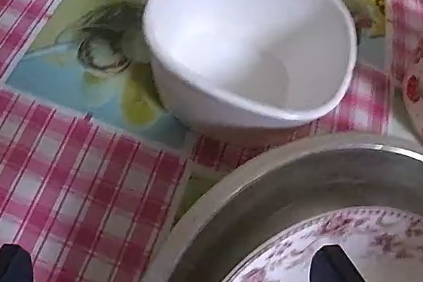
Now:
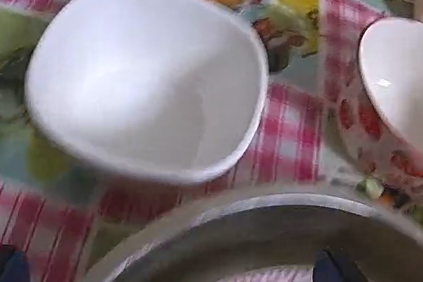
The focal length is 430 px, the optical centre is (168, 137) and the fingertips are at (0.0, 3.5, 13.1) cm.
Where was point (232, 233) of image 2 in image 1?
[328, 172]
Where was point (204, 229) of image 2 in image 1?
[306, 163]
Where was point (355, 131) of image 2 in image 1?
out of view
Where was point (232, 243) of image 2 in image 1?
[328, 180]
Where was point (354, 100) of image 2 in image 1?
out of view
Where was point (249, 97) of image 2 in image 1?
[340, 58]
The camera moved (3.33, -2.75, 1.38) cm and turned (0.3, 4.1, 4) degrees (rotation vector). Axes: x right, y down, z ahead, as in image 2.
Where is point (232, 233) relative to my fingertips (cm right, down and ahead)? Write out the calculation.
Match in image 1: (328, 172)
Lens distortion: small
With the camera's turn undone = (328, 172) rotated by (-0.3, -4.1, -4) degrees = (296, 163)
Disparity in y = 163 - 233 = -70 px
Pixels from centre = 163 - 137 = 26 px
Depth = (focal length · move down - pixels from centre · move ahead) / disparity = (430 · (-2.75) - 26 · 1.38) / (-70) = (-1182.5 - 35.88) / (-70) = -1218.38 / (-70) = 17.4 cm
Right of the camera = (x - centre x) · depth / focal length = (232 - 168) · 17.4 / 430 = 2.6 cm
Down from the camera = (y - centre y) · depth / focal length = (233 - 137) · 17.4 / 430 = 3.9 cm
From the fingertips = (right, down, depth) - fingertips = (2.6, 3.9, 17.4) - (0.0, 3.5, 13.1) = (2.6, 0.4, 4.3) cm
Is that point where the fingertips would close? no
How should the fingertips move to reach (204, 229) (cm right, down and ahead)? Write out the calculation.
Match in image 1: (306, 163)
Lens distortion: small
With the camera's turn undone = (306, 163) rotated by (-0.3, -4.1, -4) degrees = (274, 156)
Disparity in y = 156 - 229 = -73 px
Pixels from centre = 156 - 137 = 19 px
Depth = (focal length · move down - pixels from centre · move ahead) / disparity = (430 · (-2.75) - 19 · 1.38) / (-73) = (-1182.5 - 26.22) / (-73) = -1208.72 / (-73) = 16.6 cm
Right of the camera = (x - centre x) · depth / focal length = (204 - 168) · 16.6 / 430 = 1.4 cm
Down from the camera = (y - centre y) · depth / focal length = (229 - 137) · 16.6 / 430 = 3.6 cm
From the fingertips = (right, down, depth) - fingertips = (1.4, 3.6, 16.6) - (0.0, 3.5, 13.1) = (1.4, 0.1, 3.5) cm
Is that point where the fingertips would close? no
